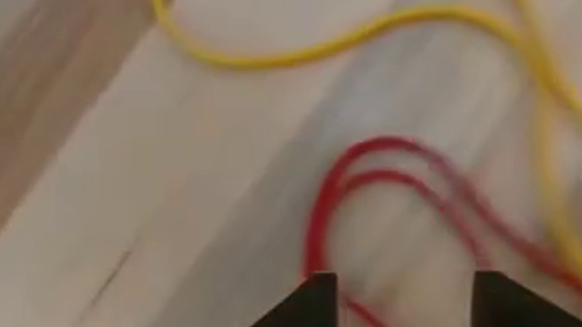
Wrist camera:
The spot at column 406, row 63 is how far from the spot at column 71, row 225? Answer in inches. Just about 3.3 inches.
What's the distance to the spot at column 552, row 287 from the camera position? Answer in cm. Its depth is about 12.4 centimetres.
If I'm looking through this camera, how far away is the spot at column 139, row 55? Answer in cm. Roughly 15.6 centimetres from the viewpoint.
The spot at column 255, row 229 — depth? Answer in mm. 141 millimetres, roughly.
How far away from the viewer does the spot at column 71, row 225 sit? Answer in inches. 6.0 inches or so.
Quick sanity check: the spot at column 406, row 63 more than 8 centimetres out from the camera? Yes
